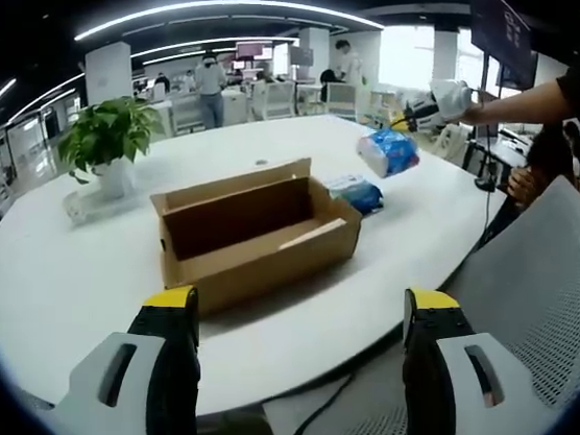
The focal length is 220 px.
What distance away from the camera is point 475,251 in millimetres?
369

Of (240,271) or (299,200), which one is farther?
(299,200)

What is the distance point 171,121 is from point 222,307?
3.26 m

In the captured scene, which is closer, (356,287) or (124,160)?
(356,287)

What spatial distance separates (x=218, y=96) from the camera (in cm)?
256.8

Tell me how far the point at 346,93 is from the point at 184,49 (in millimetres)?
5277

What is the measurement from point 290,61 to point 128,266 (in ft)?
13.16

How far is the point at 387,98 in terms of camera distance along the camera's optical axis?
3.72 m

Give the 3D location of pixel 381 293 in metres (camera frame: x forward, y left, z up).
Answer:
(0.313, -0.141, -0.122)

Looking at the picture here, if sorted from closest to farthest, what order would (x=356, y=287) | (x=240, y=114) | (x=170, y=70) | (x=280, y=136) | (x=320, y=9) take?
(x=356, y=287), (x=280, y=136), (x=240, y=114), (x=320, y=9), (x=170, y=70)

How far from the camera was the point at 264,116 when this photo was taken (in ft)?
9.08

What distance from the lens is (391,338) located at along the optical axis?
0.26 metres

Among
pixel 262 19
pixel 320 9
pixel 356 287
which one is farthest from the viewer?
pixel 262 19

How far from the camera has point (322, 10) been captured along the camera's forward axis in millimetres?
3395

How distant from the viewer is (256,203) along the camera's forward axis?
1.318ft

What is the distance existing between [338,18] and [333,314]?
6.69m

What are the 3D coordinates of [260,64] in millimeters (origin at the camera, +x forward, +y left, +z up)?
(3186, 549, 2661)

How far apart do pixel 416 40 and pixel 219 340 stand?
21.481ft

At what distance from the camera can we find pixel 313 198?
1.434 feet

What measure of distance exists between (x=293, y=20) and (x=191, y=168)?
244.75 inches

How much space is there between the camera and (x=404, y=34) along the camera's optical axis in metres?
3.73

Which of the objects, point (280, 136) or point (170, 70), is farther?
point (170, 70)

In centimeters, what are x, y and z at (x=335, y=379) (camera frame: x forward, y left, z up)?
(22.3, -5.5, -20.8)
